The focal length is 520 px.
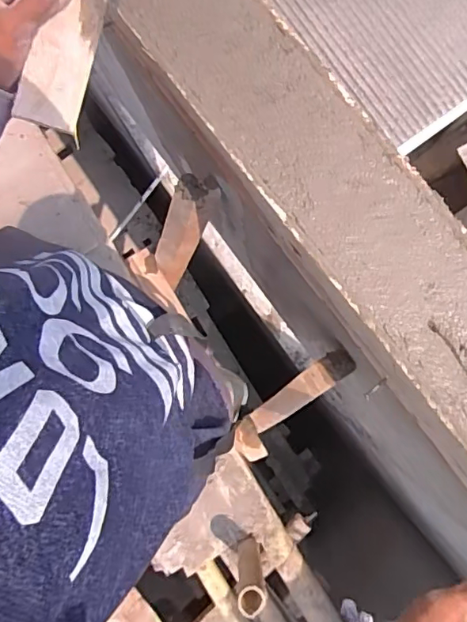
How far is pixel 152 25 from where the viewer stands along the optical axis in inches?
18.84

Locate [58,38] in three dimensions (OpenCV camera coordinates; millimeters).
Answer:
(-139, -218, 392)

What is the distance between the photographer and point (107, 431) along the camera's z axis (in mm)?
320

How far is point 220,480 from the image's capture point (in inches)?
72.75

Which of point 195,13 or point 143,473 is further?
point 195,13

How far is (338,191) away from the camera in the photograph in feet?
1.509

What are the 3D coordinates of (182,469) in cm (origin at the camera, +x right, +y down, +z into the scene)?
(-4.1, 12.8, 45.7)

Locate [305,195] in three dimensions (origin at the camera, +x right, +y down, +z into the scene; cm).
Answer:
(6.6, -10.7, 45.8)

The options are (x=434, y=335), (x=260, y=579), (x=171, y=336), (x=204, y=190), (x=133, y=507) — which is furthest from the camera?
(x=260, y=579)

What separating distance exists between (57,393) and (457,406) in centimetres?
32.1

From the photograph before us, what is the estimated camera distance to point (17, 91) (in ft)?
1.288

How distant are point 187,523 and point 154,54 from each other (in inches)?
66.61

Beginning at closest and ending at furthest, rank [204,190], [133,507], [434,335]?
[133,507] < [434,335] < [204,190]

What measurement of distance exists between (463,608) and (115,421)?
249 mm

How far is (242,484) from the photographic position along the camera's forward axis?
183.8 centimetres

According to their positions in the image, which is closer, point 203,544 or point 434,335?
point 434,335

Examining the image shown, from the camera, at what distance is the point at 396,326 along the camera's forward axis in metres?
0.446

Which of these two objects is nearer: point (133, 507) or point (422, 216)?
point (133, 507)

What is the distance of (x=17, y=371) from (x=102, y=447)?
0.071 meters

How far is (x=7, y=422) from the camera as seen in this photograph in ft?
0.789

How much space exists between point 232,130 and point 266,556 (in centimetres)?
170.2

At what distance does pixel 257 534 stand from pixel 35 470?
171.1cm

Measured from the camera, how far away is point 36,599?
9.05 inches
